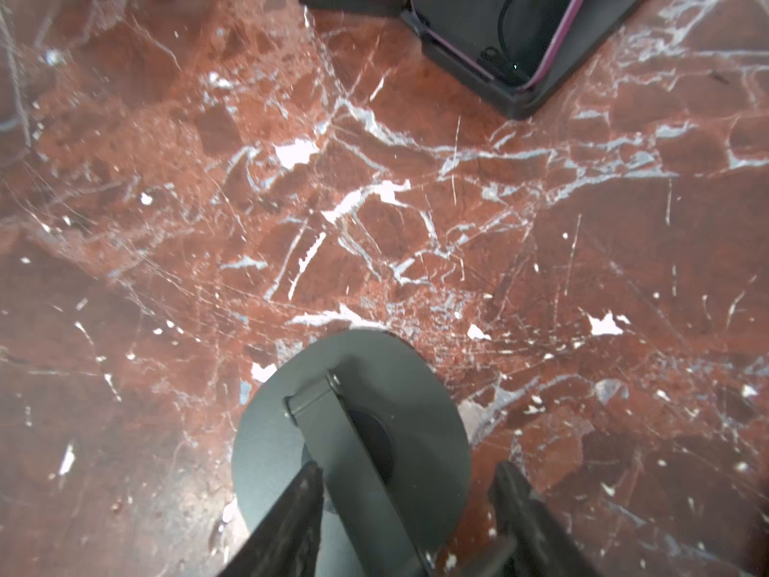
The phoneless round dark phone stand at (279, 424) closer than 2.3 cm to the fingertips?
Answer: No
